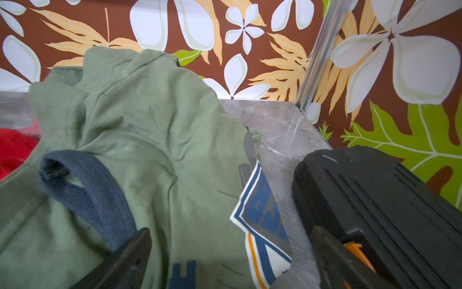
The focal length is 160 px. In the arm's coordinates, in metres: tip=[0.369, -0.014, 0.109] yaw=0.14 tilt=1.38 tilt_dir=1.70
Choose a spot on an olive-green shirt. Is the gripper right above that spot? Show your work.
Olive-green shirt: pixel (140, 130)
Spot straight below the gripper: (225, 258)
Error right in the picture ≈ -0.078 m
Error up in the picture ≈ 0.073 m
Picture right, in the arm's axes = (cos(yaw), sin(yaw)) = (cos(0.14), sin(0.14)) = (0.990, 0.140)
Picture up, in the arm's axes = (-sin(yaw), cos(yaw)) = (-0.140, 0.990)
Move = error right × picture right + error up × picture up = -0.078 × (0.990, 0.140) + 0.073 × (-0.140, 0.990) = (-0.087, 0.061) m
Goal = tip + move = (0.369, -0.014) + (-0.087, 0.061) = (0.282, 0.047) m
Distance to move = √((-0.087)² + 0.061²) = 0.106 m
Lined up (within 0.02 m)? 0.106 ≥ 0.02, so no
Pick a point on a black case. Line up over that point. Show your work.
Black case: pixel (374, 200)
Spot straight below the gripper: (225, 258)
Error right in the picture ≈ 0.152 m
Error up in the picture ≈ 0.051 m
Picture right, in the arm's axes = (cos(yaw), sin(yaw)) = (cos(0.14), sin(0.14)) = (0.990, 0.140)
Picture up, in the arm's axes = (-sin(yaw), cos(yaw)) = (-0.140, 0.990)
Move = error right × picture right + error up × picture up = 0.152 × (0.990, 0.140) + 0.051 × (-0.140, 0.990) = (0.143, 0.072) m
Goal = tip + move = (0.369, -0.014) + (0.143, 0.072) = (0.512, 0.058) m
Distance to move = √(0.143² + 0.072²) = 0.160 m
Lined up before moving (within 0.02 m)? 0.160 ≥ 0.02, so no
